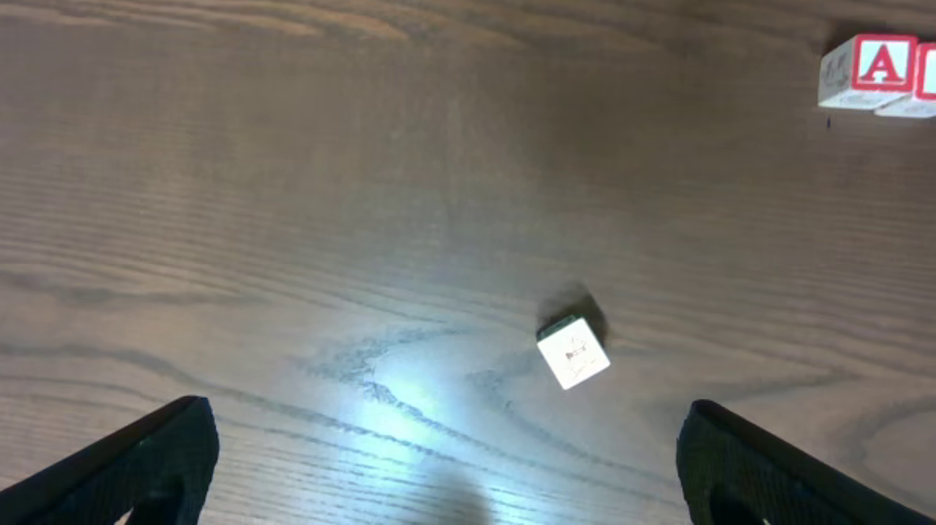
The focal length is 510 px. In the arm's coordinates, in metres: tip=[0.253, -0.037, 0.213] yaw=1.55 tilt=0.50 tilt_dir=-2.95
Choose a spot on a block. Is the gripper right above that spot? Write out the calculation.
Block: pixel (868, 67)
Spot straight below the gripper: (483, 312)
Offset right in the picture: about 0.203 m
Offset up in the picture: about 0.134 m
Picture right, in the arm's axes = (cos(yaw), sin(yaw)) = (cos(1.55), sin(1.55)) = (0.021, 1.000)
Picture up, in the arm's axes = (-sin(yaw), cos(yaw)) = (-1.000, 0.021)
Move = offset right * picture right + offset up * picture up = 0.203 * (0.021, 1.000) + 0.134 * (-1.000, 0.021) = (-0.130, 0.206) m
Goal = tip + move = (0.253, -0.037) + (-0.130, 0.206) = (0.123, 0.169) m
Length of the move = sqrt((-0.130)^2 + 0.206^2) = 0.244 m
Lined up (within 0.02 m)? 0.244 >= 0.02, so no
